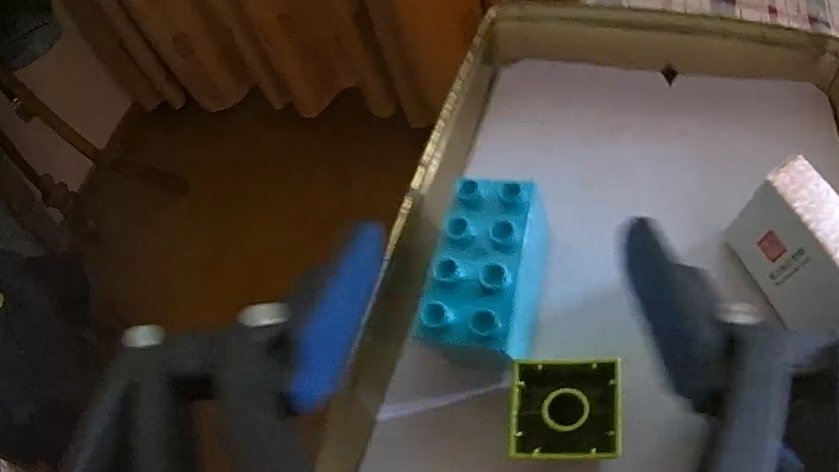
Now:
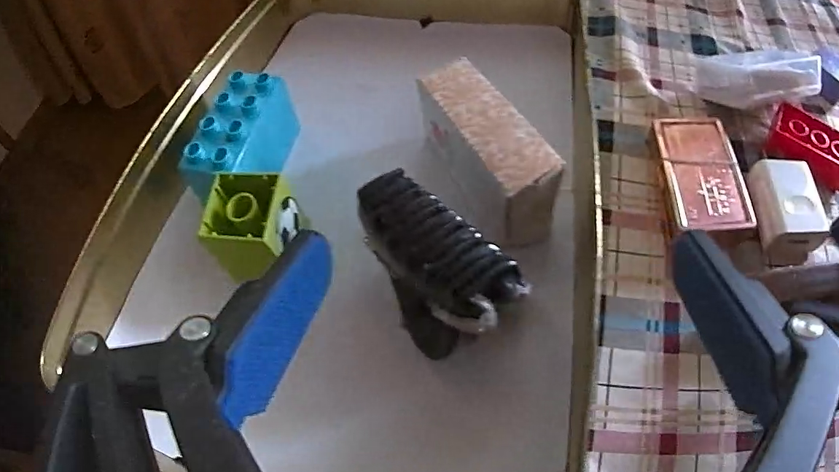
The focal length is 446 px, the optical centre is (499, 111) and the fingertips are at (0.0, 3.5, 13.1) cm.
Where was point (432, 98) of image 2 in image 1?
[793, 211]
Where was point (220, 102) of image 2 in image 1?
[455, 233]
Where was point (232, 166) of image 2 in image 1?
[508, 337]
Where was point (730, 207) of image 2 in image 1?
out of view
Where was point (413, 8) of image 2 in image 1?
[652, 57]
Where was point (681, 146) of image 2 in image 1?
out of view
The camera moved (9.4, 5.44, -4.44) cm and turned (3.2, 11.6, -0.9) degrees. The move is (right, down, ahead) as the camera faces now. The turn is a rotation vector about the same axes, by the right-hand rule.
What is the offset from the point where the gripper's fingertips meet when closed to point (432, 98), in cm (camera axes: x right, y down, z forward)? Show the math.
Match in image 1: (793, 211)
Lens distortion: too large to triangulate
Depth by eye ≈ 19.0 cm
Right of the camera = (x − centre x) × depth / focal length = (432 − 499) × 19.0 / 446 = -2.9 cm
Down from the camera = (y − centre y) × depth / focal length = (98 − 111) × 19.0 / 446 = -0.6 cm
Offset = (right, down, depth) − fingertips = (-2.9, -0.6, 19.0) − (0.0, 3.5, 13.1) = (-2.9, -4.1, 5.9) cm
Between the fingers? no
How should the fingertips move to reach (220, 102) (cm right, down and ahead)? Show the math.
Match in image 1: (455, 233)
Lens distortion: large, but it mostly cancels out here
Without the rotation = (455, 233) rotated by (-3.2, -11.6, 0.9) degrees = (357, 265)
Disparity in y = 265 − 102 = 163 px
Pixels from centre = 265 − 111 = 154 px
Depth = (focal length × move down − pixels from centre × move ahead) / disparity = (446 × 5.44 − 154 × (-4.44)) / 163 = (2426.24 − (-683.76)) / 163 = 3110 / 163 = 19.1 cm
Right of the camera ≈ -13.9 cm
Down from the camera ≈ -0.4 cm
Offset = (right, down, depth) − fingertips = (-13.9, -0.4, 19.1) − (0.0, 3.5, 13.1) = (-13.9, -3.9, 6.0) cm
Between the fingers? no
